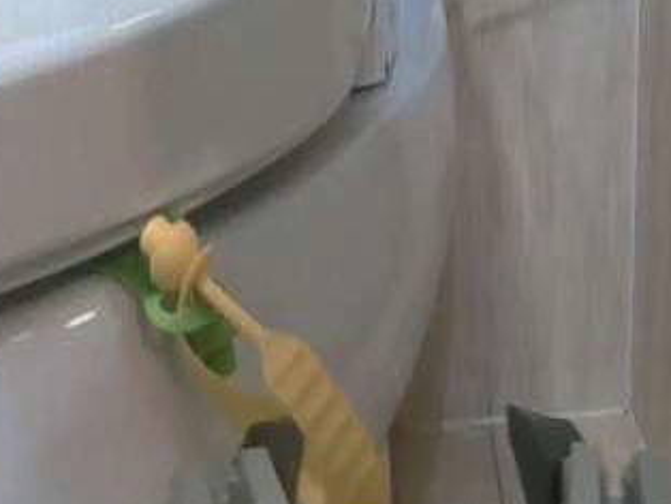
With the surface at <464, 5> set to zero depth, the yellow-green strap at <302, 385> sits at -61.8 cm.
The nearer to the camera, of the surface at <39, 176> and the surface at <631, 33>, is the surface at <39, 176>.
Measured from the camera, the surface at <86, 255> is 21.3 cm away.
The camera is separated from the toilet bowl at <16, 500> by 20.7 cm.
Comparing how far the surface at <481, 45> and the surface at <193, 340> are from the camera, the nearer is the surface at <193, 340>.
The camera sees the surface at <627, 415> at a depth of 85.9 cm.
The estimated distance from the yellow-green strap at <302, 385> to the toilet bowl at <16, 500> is 8.7 cm.
